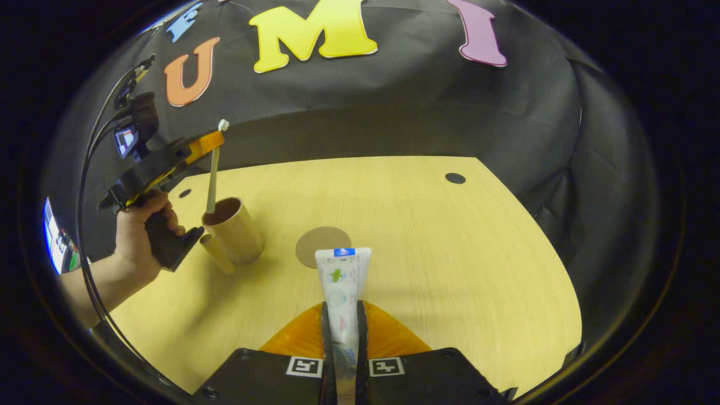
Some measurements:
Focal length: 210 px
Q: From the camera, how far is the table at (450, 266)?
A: Approximately 28.6 centimetres.
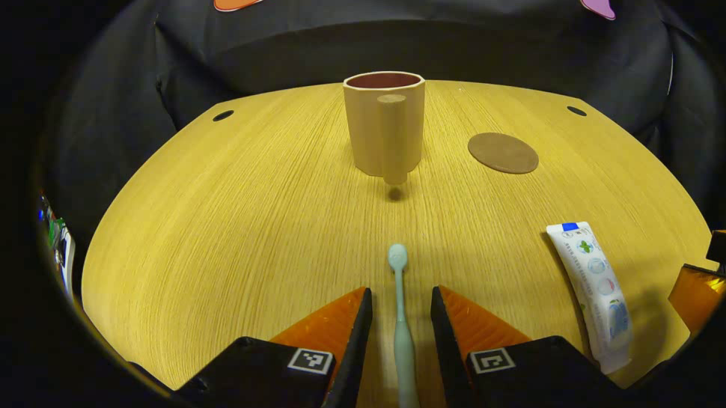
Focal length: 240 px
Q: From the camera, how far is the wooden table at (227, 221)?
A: Approximately 19.8 centimetres.
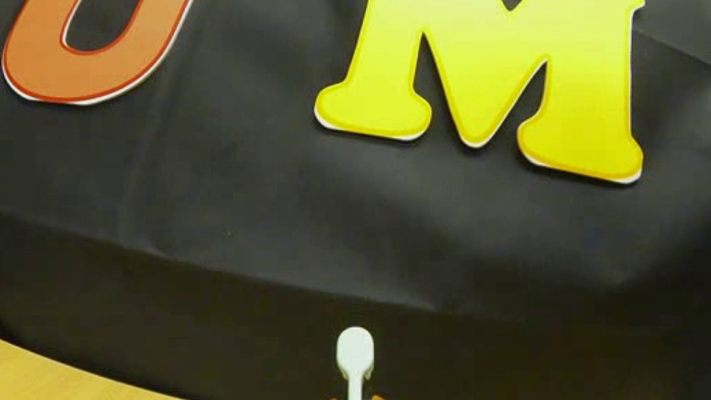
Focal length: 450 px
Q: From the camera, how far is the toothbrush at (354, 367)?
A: Approximately 14.0 centimetres.
